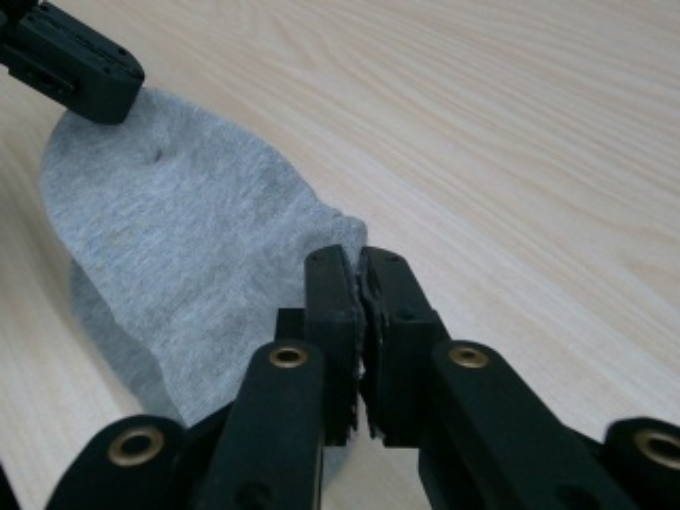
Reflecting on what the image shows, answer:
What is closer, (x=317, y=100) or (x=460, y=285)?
(x=460, y=285)

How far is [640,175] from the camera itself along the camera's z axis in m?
0.234

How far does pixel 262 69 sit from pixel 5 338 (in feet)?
0.676

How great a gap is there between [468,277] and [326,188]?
0.269ft

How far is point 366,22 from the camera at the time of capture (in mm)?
313

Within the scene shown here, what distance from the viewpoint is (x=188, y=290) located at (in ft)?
0.521

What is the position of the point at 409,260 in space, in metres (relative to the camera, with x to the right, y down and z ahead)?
(0.031, 0.002, 0.210)

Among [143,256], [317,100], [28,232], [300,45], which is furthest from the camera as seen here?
[300,45]

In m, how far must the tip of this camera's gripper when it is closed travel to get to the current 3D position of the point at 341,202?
0.120

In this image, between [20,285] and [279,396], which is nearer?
[279,396]

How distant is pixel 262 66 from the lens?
0.290 meters

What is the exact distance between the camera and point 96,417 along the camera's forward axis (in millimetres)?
174

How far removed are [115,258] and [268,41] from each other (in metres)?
0.205

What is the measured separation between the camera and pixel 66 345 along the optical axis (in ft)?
0.623

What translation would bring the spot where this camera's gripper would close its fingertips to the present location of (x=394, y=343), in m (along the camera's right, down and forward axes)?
(0.007, 0.007, -0.040)

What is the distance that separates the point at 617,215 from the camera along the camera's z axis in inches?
8.71

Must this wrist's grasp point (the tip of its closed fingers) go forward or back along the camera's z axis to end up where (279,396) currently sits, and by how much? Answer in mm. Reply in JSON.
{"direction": "back", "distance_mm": 52}

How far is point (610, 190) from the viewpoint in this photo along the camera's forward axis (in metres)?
0.230

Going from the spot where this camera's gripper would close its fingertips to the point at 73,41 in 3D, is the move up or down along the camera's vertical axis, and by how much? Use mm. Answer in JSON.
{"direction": "up", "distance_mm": 82}

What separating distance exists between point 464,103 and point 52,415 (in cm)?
25.3

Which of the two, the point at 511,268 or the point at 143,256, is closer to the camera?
the point at 143,256

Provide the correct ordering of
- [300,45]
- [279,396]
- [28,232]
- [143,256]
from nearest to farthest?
[279,396]
[143,256]
[28,232]
[300,45]

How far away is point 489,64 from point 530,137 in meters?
0.063

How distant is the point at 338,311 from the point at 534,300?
14.8cm

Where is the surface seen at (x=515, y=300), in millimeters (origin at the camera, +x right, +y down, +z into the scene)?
(73, 19, 198)

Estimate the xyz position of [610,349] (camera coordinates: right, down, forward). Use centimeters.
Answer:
(10.5, 3.7, 18.6)

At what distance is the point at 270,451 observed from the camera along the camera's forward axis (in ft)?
0.170
